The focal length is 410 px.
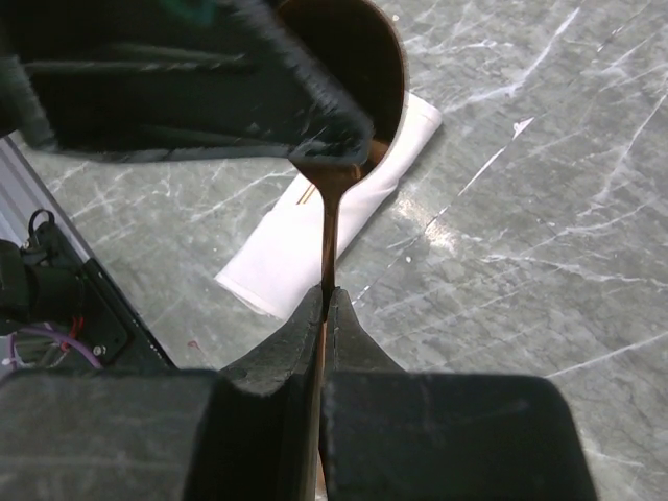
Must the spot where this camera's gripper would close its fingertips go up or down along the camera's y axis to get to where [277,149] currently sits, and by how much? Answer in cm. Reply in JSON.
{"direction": "up", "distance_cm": 4.6}

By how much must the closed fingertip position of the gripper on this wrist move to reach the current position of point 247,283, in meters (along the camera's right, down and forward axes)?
(-0.084, 0.015, 0.241)

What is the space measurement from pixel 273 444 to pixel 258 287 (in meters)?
0.343

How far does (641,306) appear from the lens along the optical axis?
335 mm

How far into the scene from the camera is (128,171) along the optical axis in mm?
495

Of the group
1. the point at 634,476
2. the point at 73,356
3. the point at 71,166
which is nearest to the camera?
the point at 634,476

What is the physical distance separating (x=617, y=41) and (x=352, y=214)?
11.32 inches

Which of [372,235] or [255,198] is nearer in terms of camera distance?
[372,235]

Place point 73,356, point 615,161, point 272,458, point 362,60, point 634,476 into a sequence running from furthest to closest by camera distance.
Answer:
1. point 73,356
2. point 615,161
3. point 634,476
4. point 362,60
5. point 272,458

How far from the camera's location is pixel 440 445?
0.030 meters

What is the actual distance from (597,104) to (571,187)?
0.261ft

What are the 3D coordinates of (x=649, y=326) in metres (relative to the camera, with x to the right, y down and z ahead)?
(0.251, 0.063, 0.331)

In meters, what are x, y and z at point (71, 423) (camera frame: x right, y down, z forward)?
(-0.021, 0.013, 0.031)

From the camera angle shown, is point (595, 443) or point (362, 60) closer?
point (362, 60)

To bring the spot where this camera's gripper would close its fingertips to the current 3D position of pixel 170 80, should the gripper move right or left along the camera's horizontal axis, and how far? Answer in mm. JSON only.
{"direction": "left", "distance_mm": 38}

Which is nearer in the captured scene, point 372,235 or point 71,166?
point 372,235

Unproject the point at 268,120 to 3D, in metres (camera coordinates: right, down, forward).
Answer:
(-0.019, -0.034, 0.108)

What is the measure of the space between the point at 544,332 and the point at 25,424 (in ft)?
1.251

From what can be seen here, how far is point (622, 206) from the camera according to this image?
0.349 meters

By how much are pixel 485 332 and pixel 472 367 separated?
3.4cm

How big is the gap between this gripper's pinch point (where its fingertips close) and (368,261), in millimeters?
253

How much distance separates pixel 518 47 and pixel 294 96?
1.231ft

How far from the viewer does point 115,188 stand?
497mm

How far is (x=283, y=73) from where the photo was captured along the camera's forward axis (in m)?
0.100

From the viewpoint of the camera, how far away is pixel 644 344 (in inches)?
13.01

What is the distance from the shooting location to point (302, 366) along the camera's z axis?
0.080m

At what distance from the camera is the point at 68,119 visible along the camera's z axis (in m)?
0.103
